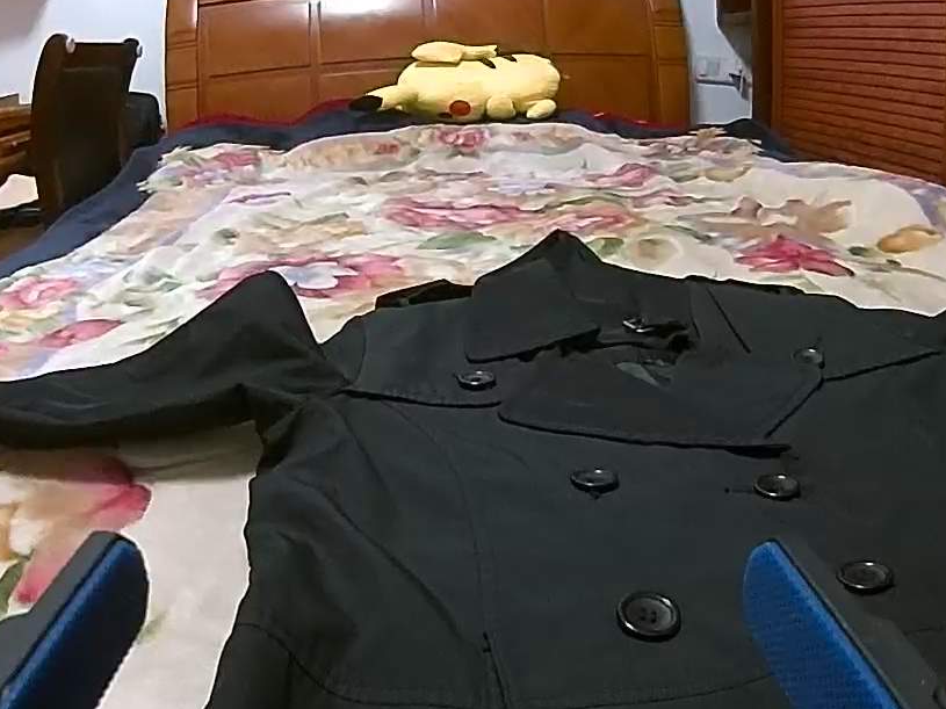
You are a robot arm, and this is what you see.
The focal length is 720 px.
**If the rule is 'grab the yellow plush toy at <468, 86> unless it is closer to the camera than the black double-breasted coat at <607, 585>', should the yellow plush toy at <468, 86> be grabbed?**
yes

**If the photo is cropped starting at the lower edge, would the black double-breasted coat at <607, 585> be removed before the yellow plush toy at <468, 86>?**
yes

